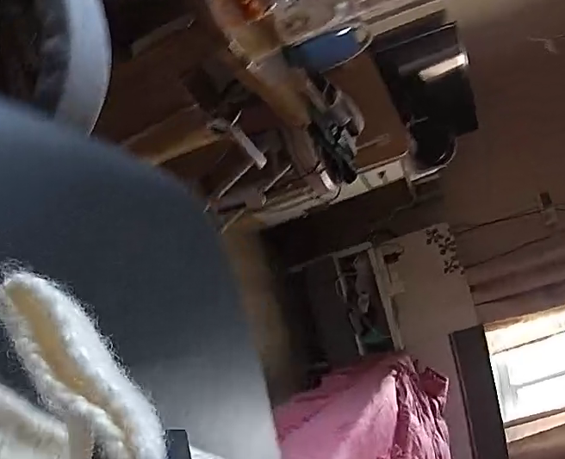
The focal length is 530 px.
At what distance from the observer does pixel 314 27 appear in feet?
4.202

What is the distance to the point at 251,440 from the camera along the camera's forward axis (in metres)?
0.452

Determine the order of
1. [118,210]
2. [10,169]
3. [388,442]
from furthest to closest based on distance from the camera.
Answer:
[388,442]
[118,210]
[10,169]

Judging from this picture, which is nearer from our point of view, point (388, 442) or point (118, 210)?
point (118, 210)

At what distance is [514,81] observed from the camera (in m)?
2.570

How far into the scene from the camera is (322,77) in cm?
162.3

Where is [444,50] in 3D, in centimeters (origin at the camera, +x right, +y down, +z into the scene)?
(72.4, -76.3, 211.4)

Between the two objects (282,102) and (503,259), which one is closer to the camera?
(282,102)

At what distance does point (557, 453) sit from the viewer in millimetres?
2411

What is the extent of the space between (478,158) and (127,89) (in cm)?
217.3

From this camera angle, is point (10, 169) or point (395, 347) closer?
point (10, 169)

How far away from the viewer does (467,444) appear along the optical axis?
246.9cm

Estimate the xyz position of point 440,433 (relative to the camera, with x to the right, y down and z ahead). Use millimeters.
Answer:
(729, 842, 2127)

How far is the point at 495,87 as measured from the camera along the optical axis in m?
2.602

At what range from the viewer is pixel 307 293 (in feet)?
8.533

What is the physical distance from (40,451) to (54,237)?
13.4 cm

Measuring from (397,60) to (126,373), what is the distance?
6.977 feet

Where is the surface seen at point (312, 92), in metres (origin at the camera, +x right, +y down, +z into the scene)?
(0.100, -0.402, 1.537)

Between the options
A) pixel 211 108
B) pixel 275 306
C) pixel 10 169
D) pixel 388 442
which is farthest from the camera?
pixel 275 306

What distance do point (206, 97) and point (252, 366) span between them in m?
0.673

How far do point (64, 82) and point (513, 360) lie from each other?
272.8 centimetres

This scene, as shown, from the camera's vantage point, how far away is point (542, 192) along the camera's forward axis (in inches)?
101.11

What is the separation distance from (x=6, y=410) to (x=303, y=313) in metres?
2.412
